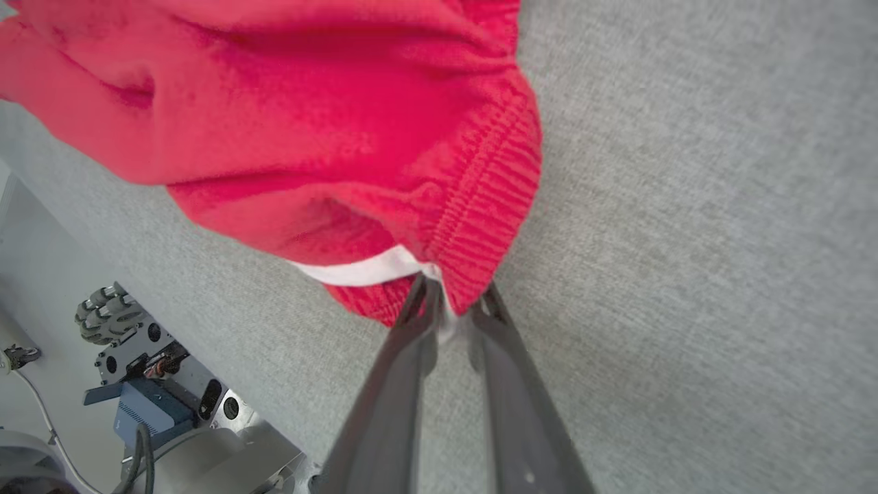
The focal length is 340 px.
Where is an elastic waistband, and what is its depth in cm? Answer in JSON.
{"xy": [494, 192], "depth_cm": 9.2}
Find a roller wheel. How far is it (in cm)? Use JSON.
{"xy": [110, 317], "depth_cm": 35.5}
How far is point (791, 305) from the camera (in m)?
0.086
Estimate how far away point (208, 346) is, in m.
0.150
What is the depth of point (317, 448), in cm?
13.6
